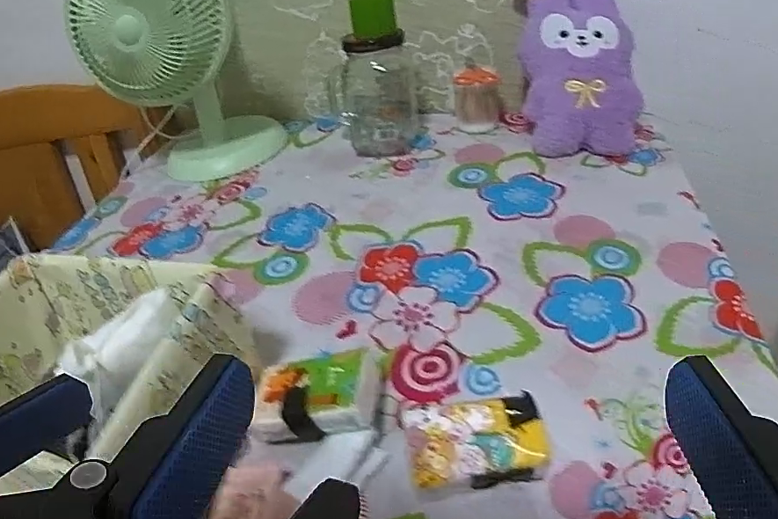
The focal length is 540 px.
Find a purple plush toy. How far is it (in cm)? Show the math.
Pixel: (577, 43)
Edges: (526, 75), (631, 67)
Apparent size = √((631 - 526)² + (75 - 67)²) = 105 px
Actual size ≈ 12.4 cm
Depth = focal length · actual size / apparent size = 540 · 12.4 / 105 = 63.8 cm
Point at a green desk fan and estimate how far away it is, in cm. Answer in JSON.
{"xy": [147, 3], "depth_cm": 47.2}
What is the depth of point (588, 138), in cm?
59.5
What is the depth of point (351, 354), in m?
0.31
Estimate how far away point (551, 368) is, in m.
0.34
